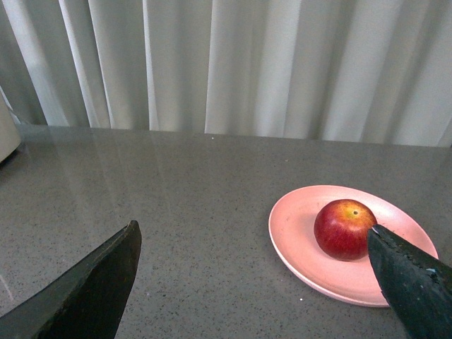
[INFO] the plate near x=335, y=282 offset left or right of the fingertips (millimetres; use signs: + is right): 131
[INFO] the apple near x=342, y=222 offset left or right of the fingertips (millimetres; positive means right): 139
[INFO] Up/down (gripper camera) from the tool axis to the plate near x=335, y=282: down
[INFO] the apple near x=342, y=222 along-axis offset from the gripper tips (millimetres): 198
[INFO] fingers to the plate near x=335, y=282 forward along the gripper's axis (millimetres): 161
